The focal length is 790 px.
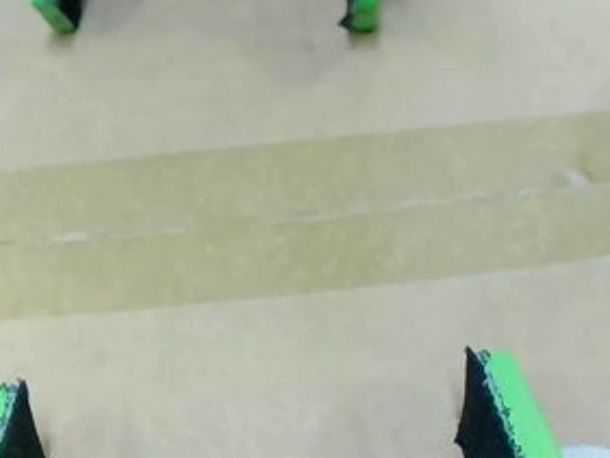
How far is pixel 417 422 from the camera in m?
0.144

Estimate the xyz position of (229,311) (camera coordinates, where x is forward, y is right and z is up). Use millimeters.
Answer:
(160, -15, -17)

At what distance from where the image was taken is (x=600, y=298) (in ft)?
0.519

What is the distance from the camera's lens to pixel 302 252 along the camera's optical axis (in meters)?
0.169

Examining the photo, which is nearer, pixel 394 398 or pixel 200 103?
pixel 394 398

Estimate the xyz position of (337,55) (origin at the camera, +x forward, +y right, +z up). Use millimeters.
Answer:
(214, 9, 48)

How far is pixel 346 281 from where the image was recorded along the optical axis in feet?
0.538

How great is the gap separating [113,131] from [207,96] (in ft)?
0.087

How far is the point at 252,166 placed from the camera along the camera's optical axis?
19.2 centimetres

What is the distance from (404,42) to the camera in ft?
0.711

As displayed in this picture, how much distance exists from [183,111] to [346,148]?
4.5cm

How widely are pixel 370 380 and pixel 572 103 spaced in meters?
0.094

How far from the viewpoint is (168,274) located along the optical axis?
166 mm

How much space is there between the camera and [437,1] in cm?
22.7

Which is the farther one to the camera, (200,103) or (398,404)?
(200,103)

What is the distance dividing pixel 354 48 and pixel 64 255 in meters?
0.099

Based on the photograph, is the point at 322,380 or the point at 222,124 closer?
the point at 322,380

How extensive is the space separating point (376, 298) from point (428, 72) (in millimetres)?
77

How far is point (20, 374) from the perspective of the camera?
152 mm

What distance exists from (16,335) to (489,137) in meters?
0.123

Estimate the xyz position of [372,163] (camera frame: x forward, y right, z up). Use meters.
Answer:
(0.187, 0.016, 0.015)
